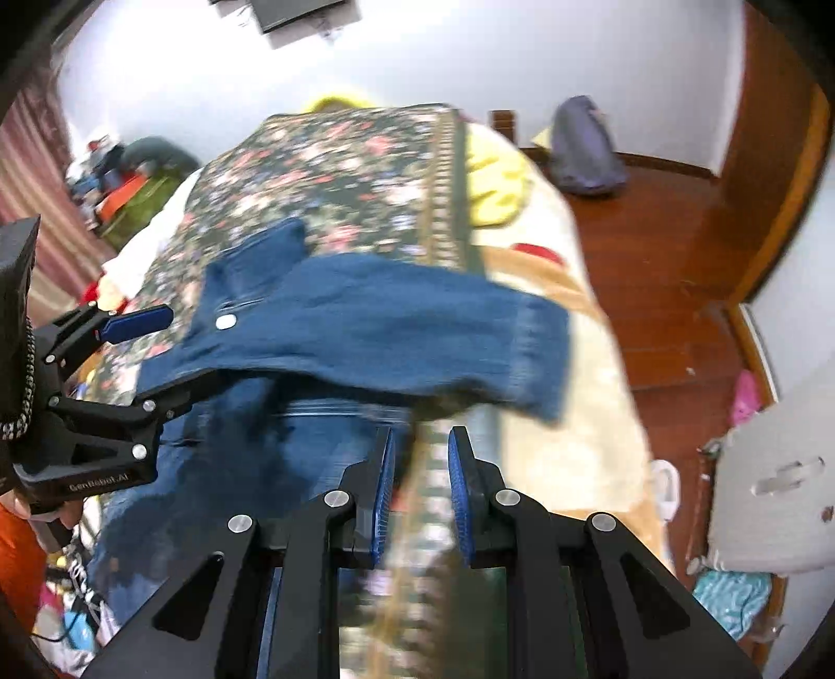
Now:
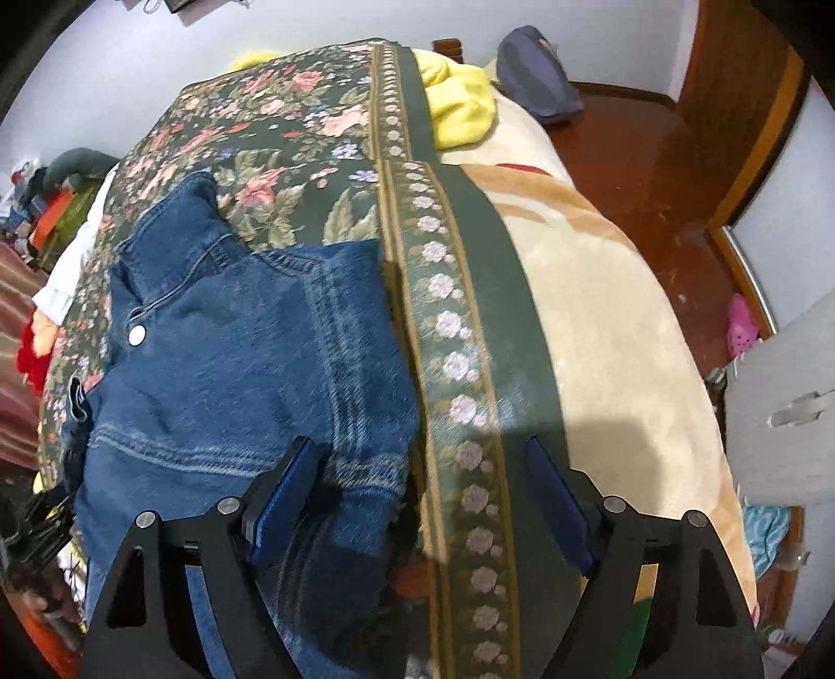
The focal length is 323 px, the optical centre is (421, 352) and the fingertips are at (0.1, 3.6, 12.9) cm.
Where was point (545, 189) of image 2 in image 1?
[539, 270]
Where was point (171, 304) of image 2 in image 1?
[263, 305]
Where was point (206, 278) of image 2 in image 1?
[296, 294]
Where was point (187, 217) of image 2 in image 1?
[286, 248]
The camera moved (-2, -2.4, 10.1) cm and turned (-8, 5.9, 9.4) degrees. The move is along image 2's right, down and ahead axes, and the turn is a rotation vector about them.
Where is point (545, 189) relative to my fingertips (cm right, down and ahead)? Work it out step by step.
Same point in image 1: (539, 270)
Lens distortion: too large to triangulate
Depth by eye ~ 21.2 cm
Right of the camera ~ 9.5 cm
Down from the camera ~ -12.5 cm
Offset = (right, down, depth) - fingertips = (9.5, -12.5, 21.2) - (0.1, 3.6, 12.9) = (9.4, -16.1, 8.3) cm
Is that point where the fingertips would close? no
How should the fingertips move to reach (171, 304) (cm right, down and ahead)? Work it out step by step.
Same point in image 1: (263, 305)
Lens distortion: too large to triangulate
Depth by eye ~ 19.1 cm
Right of the camera ~ -19.3 cm
Down from the camera ~ -3.6 cm
Offset = (right, down, depth) - fingertips = (-19.3, -3.6, 19.1) - (0.1, 3.6, 12.9) = (-19.4, -7.2, 6.2) cm
Is that point where the fingertips would close? no
